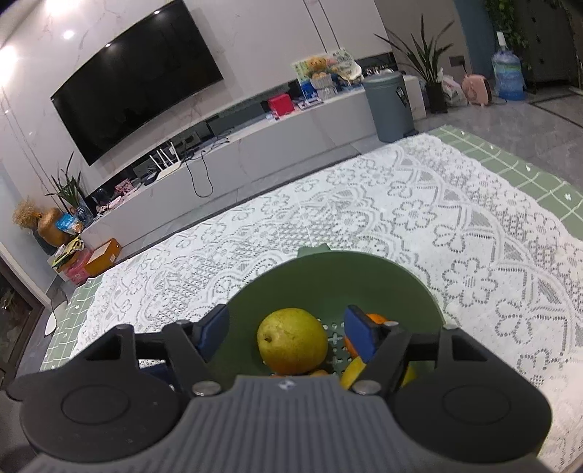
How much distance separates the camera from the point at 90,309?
529mm

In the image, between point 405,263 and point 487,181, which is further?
point 487,181

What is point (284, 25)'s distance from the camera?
1364 millimetres

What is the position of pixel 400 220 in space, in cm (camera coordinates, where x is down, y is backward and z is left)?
(-3.4, -35.9, -15.8)

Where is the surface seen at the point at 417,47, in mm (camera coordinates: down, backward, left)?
(-1383, -1373, -909)

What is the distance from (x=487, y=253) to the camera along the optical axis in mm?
255

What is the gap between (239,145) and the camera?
62.83 inches

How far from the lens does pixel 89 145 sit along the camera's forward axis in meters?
1.545

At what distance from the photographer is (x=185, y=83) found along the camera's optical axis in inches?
57.17

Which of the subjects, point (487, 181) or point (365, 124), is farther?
point (365, 124)

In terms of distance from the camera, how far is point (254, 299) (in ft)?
0.840

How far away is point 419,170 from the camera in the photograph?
1.402 feet

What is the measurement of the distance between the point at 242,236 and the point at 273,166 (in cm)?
130.5

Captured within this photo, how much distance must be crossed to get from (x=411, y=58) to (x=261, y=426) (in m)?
2.102

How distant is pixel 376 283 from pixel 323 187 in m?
0.312

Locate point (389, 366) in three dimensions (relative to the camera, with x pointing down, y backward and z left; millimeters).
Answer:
(34, -67, -29)

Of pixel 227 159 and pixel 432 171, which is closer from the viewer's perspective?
pixel 432 171

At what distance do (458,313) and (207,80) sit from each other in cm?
180.3

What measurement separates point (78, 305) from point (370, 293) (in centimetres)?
74.7

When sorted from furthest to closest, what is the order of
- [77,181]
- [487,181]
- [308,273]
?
[77,181] → [487,181] → [308,273]

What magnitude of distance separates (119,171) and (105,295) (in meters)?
1.686

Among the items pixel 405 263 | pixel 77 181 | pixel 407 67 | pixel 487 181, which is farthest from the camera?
pixel 77 181

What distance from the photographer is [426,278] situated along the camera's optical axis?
0.274m
